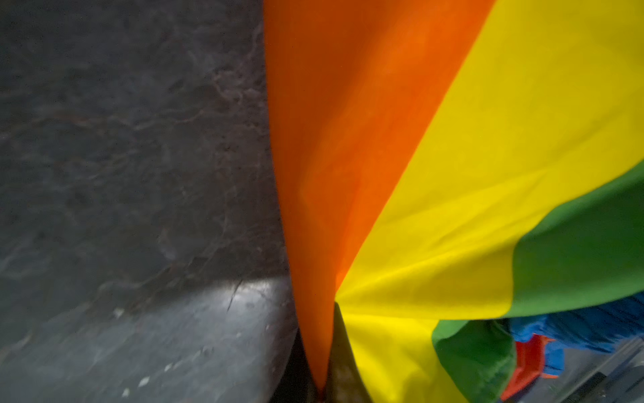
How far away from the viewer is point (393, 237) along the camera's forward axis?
0.319 feet

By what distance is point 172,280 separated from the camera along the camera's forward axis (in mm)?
88

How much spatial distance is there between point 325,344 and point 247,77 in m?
0.085

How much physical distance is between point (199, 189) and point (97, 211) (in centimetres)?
3.0

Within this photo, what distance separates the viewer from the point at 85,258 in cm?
7.5

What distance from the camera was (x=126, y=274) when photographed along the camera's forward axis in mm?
81

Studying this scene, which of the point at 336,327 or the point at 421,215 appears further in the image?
the point at 421,215

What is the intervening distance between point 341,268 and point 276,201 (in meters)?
0.040

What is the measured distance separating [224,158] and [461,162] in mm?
90

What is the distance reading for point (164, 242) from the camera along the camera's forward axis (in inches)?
3.27

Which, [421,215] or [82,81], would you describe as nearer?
[82,81]

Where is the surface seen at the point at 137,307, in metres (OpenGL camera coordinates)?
(-0.070, -0.041, -0.086)

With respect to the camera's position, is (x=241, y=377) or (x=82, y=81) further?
(x=241, y=377)

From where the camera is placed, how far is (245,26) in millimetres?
74

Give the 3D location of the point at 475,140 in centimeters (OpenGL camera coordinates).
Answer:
(5.8, 1.8, -8.5)

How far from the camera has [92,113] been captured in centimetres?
6.6

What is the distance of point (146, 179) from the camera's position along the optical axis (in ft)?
0.247
